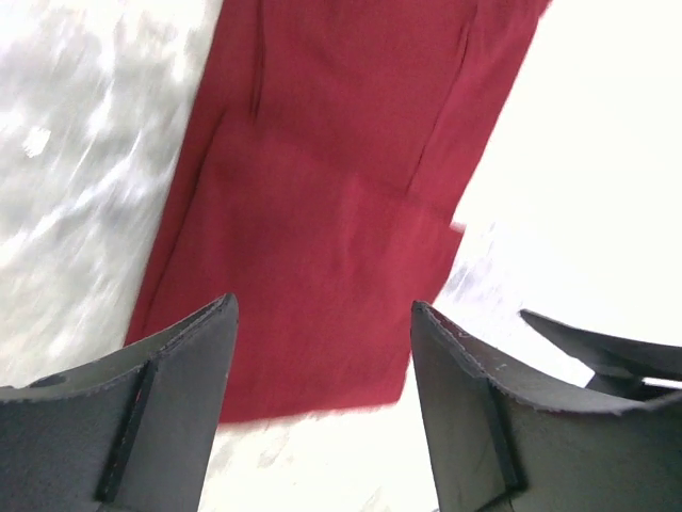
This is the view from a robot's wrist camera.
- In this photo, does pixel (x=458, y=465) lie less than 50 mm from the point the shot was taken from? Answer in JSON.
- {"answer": false}
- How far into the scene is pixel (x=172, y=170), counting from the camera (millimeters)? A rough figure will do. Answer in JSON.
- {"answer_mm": 224}
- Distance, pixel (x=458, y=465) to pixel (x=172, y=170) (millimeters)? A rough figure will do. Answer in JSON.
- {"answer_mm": 200}
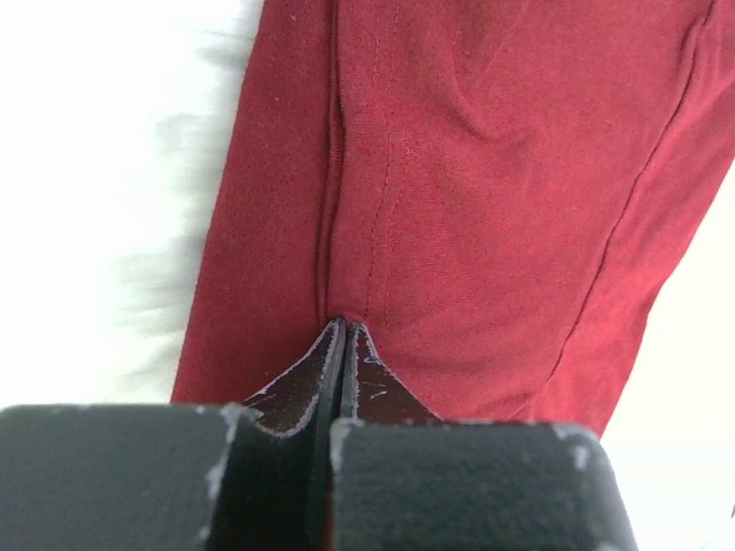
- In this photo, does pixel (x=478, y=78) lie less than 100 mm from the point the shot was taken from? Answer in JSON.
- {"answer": false}
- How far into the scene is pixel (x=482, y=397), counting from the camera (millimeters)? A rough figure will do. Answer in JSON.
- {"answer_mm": 206}
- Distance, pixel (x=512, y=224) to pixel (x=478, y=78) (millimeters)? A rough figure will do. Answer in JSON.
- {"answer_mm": 57}
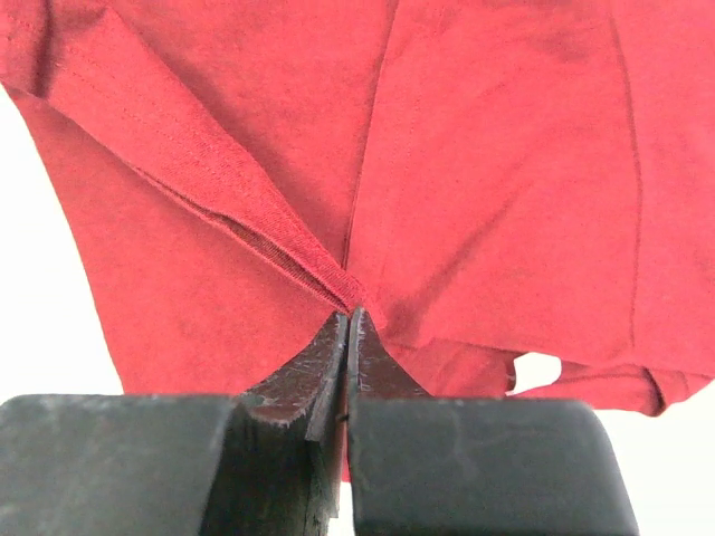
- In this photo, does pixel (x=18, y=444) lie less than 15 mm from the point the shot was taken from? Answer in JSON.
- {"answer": false}
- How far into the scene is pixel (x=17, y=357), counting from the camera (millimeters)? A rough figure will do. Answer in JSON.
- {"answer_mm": 212}
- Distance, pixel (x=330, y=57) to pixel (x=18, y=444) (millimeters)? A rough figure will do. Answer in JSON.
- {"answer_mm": 207}
